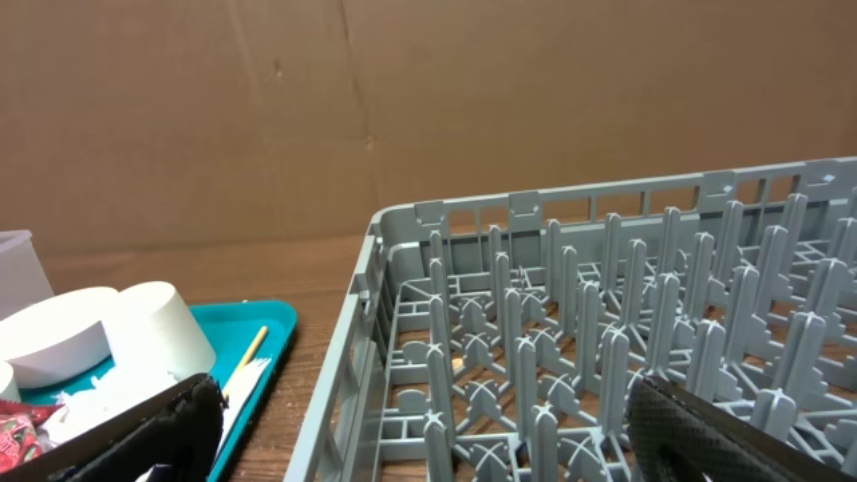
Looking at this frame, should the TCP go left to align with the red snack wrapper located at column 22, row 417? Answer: Yep
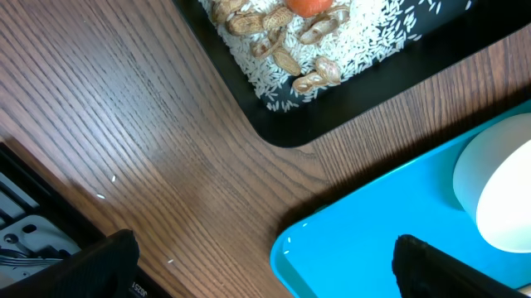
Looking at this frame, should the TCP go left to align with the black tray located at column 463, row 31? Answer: Nope
